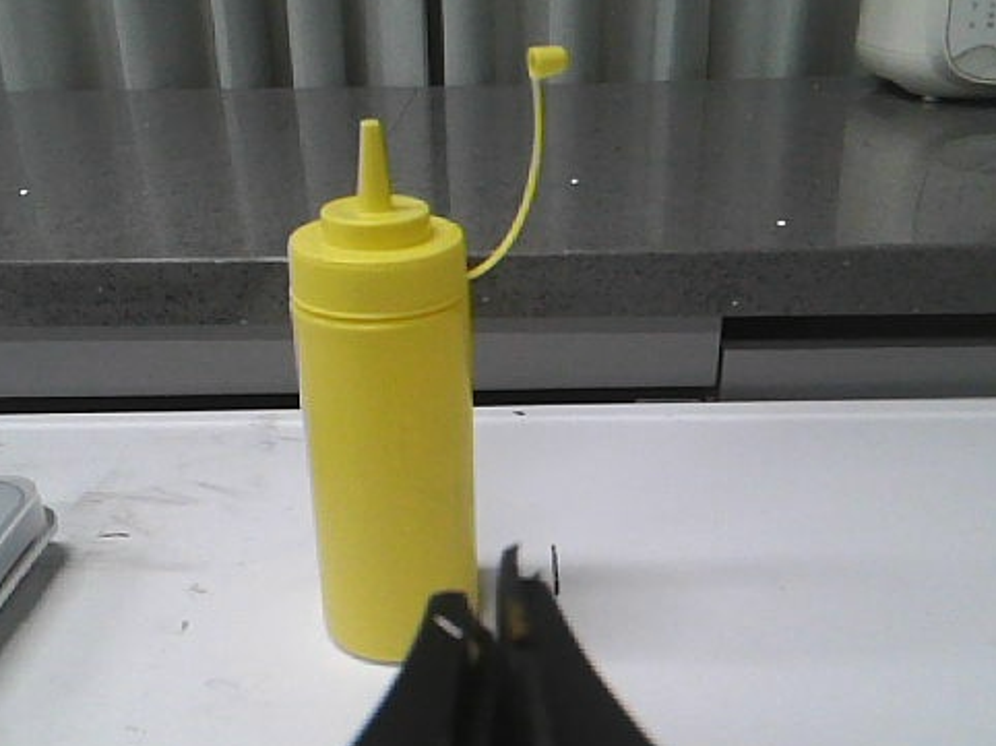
Q1. How far must I translate sideways so my jaws align with the bottle at pixel column 381, row 453?
A1. left 3.6 centimetres

Q2. Please estimate how far the bottle at pixel column 381, row 453 lies ahead of the gripper tips along its pointing axis.
A2. approx. 22.3 centimetres

